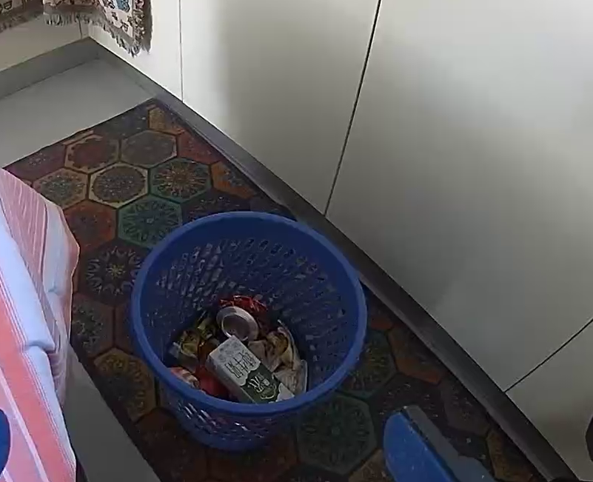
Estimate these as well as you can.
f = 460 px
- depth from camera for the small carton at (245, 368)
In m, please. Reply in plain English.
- Depth: 0.583 m.
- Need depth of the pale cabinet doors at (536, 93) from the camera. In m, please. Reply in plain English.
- That's 0.407 m.
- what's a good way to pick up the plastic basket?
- grip it by the rim
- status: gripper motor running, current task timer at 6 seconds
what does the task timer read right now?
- the task timer reads 6 seconds.
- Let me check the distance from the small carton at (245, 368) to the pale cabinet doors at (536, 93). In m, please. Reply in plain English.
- Straight line: 0.483 m.
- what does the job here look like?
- it looks like rubbish is being collected in a bin.
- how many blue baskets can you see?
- just one
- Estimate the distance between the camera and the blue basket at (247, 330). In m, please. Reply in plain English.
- Somewhere near 0.638 m.
